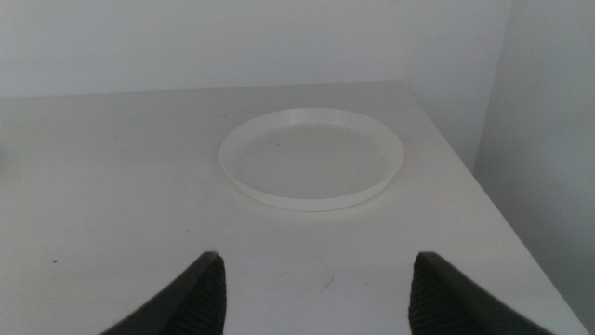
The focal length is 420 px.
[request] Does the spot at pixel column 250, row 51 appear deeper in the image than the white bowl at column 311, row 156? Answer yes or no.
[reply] yes
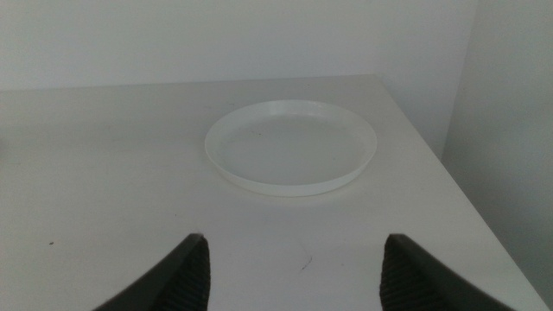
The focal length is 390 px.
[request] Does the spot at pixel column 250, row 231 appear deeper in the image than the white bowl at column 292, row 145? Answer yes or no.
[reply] no
